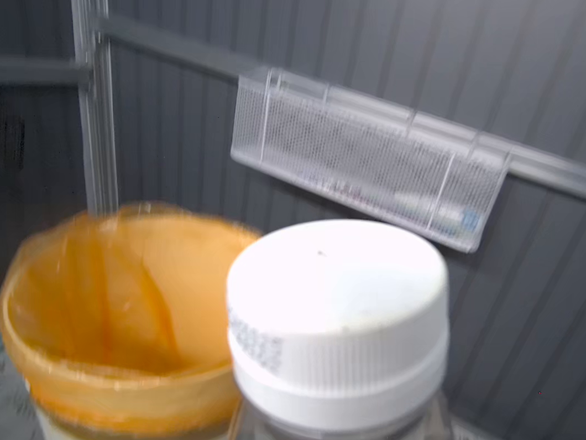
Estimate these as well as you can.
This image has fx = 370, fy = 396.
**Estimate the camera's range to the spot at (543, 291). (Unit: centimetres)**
~53.2 centimetres

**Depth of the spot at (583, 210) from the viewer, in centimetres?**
~47.6 centimetres

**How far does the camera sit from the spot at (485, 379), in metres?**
~0.622 metres

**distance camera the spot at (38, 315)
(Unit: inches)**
~14.8 inches

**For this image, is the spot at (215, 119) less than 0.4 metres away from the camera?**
no

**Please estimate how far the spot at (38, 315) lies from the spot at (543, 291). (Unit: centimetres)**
~64.6 centimetres

